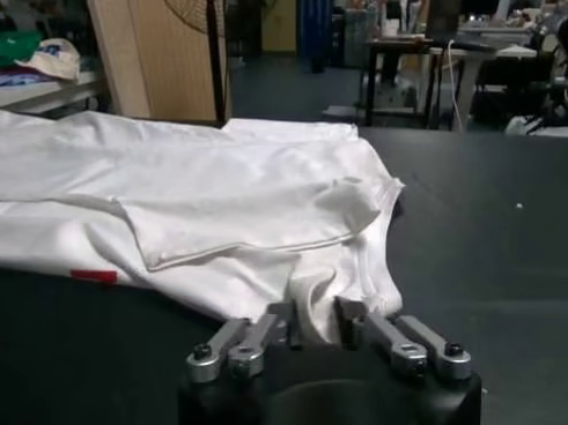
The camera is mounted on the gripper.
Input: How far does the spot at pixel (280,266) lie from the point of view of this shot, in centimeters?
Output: 26.4 cm
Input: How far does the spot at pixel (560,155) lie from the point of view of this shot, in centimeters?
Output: 44.6 cm
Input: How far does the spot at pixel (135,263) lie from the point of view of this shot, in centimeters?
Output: 26.7 cm
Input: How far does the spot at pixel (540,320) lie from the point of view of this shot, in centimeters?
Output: 22.3 cm
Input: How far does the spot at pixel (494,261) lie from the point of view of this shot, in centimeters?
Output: 27.3 cm
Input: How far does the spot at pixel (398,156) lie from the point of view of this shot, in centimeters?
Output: 45.4 cm
